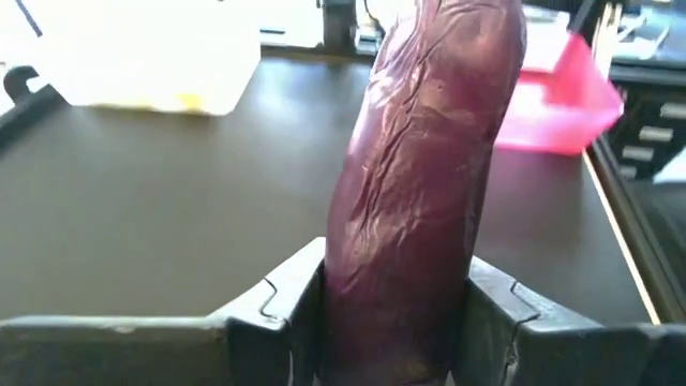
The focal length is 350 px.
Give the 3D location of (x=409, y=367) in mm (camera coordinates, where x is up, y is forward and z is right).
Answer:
(-38, 78, 14)

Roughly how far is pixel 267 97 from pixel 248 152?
11.7cm

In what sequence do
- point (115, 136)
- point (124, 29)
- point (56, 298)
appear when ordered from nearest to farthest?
point (56, 298) → point (115, 136) → point (124, 29)

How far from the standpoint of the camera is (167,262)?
318 mm

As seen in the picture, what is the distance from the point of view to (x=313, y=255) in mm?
91

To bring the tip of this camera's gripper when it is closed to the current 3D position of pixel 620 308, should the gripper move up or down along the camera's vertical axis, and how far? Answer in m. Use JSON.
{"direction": "down", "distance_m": 0.078}

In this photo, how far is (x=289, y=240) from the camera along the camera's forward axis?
1.099 ft

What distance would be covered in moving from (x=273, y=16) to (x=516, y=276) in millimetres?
563

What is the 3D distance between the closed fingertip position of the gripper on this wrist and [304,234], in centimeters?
23.8

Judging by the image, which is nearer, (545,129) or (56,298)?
(56,298)

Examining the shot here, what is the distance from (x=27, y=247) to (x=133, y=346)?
0.403m

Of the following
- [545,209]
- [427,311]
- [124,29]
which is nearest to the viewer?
[427,311]

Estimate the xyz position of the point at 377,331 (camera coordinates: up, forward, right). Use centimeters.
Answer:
(-3.0, 7.6, 0.7)

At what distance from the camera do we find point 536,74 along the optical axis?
52.7 centimetres

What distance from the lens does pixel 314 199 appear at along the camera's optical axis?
0.369 m

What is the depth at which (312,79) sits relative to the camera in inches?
20.51

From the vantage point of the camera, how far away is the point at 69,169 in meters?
0.390

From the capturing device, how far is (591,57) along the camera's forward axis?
43.9cm

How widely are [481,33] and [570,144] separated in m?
0.420

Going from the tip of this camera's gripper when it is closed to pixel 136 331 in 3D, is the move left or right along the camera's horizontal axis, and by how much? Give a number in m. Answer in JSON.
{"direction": "left", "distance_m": 0.032}

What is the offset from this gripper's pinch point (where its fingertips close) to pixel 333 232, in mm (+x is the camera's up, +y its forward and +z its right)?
(11, -29, -13)

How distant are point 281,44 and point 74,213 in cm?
37.6

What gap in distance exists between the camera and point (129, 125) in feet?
1.456

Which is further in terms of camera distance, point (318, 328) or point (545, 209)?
point (545, 209)

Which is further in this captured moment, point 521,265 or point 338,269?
point 521,265

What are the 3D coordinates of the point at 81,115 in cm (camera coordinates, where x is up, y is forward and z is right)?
(10.8, 45.6, -35.1)

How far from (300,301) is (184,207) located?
33.1cm
